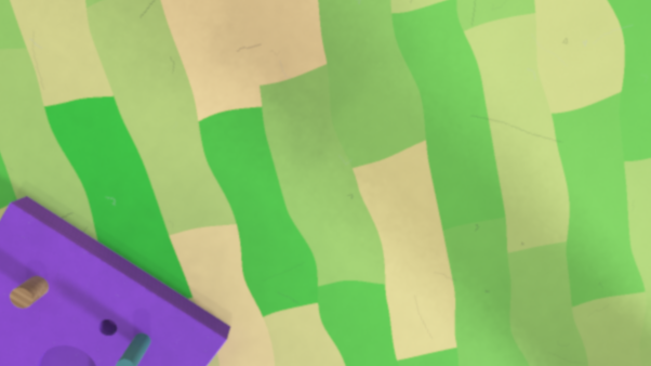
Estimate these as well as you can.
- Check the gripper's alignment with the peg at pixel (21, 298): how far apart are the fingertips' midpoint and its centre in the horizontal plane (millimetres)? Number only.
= 127
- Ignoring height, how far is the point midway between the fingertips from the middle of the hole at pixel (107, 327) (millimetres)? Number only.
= 97
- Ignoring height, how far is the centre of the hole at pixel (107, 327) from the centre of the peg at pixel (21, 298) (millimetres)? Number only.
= 40
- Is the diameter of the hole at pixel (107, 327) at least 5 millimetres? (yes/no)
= Yes.
